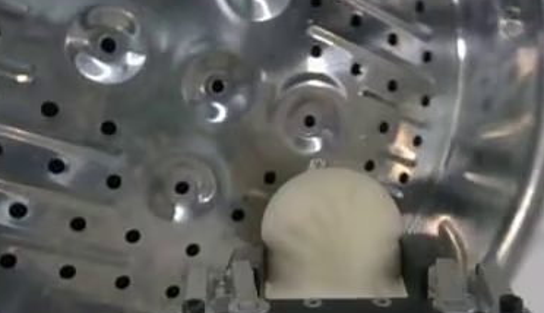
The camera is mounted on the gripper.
the perforated steamer floor at (62, 84) camera depth:
21.1 centimetres
deeper object, the point at (48, 176) vs the point at (456, 174):
The point at (456, 174)
lens-to-point at (205, 44) distance:
22.6 centimetres
the point at (151, 40) z distance from camera:
21.9 centimetres
the point at (445, 193) distance to camera:
26.7 centimetres
greater camera distance (the point at (534, 261), the point at (458, 163)):
The point at (534, 261)
estimated 3D distance, the perforated steamer floor at (62, 84) to the point at (48, 176):
4.1 centimetres
